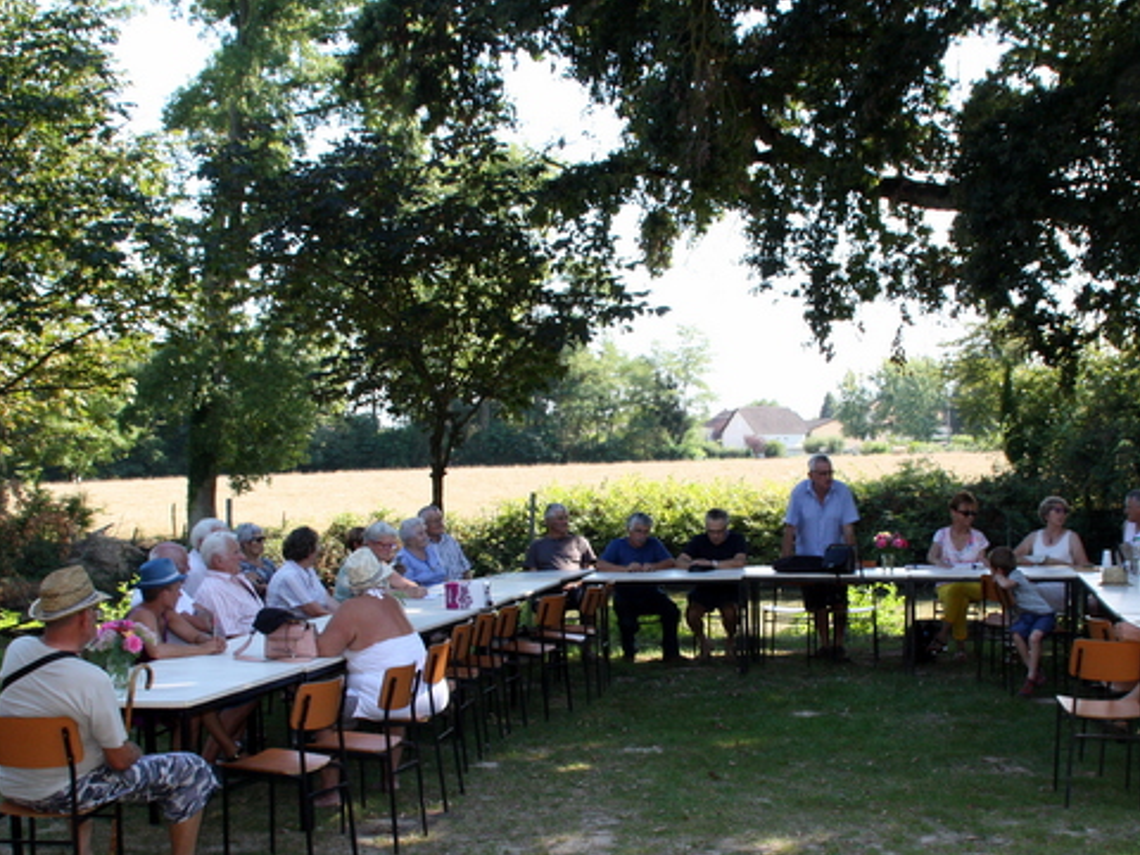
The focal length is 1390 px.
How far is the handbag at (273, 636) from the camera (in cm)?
646.5
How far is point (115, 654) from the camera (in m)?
5.609
